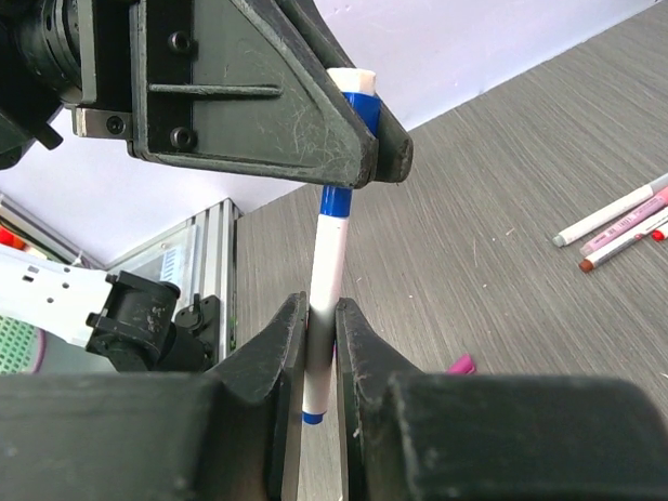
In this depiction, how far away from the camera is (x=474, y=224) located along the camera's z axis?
439 millimetres

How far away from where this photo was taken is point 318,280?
0.130 m

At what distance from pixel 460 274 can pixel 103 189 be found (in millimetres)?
565

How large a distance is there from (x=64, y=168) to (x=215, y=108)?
0.627 meters

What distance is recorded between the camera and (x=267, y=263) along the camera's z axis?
554mm

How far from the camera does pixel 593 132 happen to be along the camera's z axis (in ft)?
1.442

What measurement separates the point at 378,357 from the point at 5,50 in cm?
19.5

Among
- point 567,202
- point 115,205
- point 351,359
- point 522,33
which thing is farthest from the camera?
point 115,205

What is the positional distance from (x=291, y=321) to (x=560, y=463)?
0.293ft

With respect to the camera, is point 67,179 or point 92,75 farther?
point 67,179

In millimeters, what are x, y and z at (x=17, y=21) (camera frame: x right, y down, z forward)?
(-126, -92, 167)

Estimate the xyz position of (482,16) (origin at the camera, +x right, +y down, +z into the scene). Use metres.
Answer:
(0.198, -0.313, 0.570)

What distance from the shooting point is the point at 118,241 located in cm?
74.1

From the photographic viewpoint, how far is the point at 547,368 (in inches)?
12.85

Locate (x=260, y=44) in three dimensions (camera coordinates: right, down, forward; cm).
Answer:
(-2.0, -5.6, 11.5)

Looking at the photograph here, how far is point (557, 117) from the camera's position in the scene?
474mm

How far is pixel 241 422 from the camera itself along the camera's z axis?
0.045m

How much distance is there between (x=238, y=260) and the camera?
587mm

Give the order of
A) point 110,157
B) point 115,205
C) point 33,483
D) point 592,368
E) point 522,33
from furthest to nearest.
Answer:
point 115,205
point 110,157
point 522,33
point 592,368
point 33,483

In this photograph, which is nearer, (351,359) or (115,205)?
(351,359)

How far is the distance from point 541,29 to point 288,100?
0.624 m

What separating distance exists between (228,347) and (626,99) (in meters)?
0.513

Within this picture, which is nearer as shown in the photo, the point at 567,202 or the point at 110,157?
the point at 567,202
